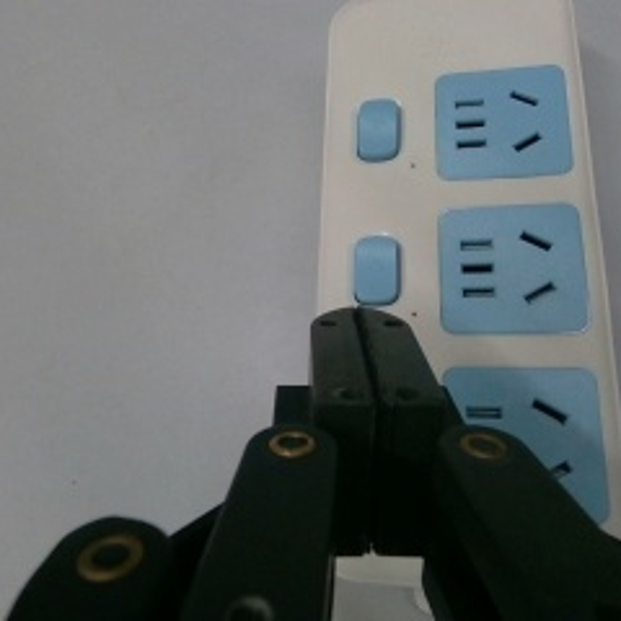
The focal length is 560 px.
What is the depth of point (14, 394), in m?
0.191
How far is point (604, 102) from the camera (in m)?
0.177
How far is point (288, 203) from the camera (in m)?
0.190
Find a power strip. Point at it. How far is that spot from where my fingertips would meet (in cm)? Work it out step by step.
Where the fingertips would meet: at (341, 343), depth: about 11.2 cm
Power strip: at (511, 260), depth: about 13.8 cm
Forward = object depth - fingertip depth = 13.8 - 11.2 = 2.6 cm
Right of the fingertips: about 4.4 cm
Down from the fingertips: about -1.9 cm
Distance = sqrt(forward^2 + right^2 + down^2) = sqrt(2.6^2 + 4.4^2 + (-1.9)^2) = 5.5 cm
